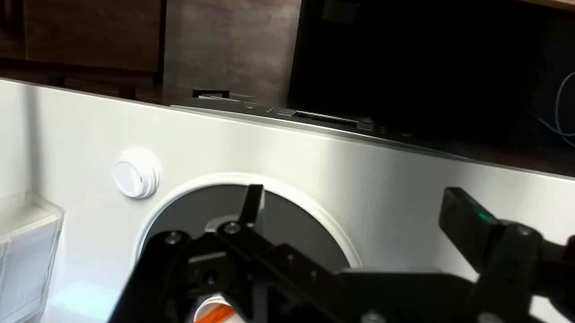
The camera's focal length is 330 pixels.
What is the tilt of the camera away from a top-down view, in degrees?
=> 17
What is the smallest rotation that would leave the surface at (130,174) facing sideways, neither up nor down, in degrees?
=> 82
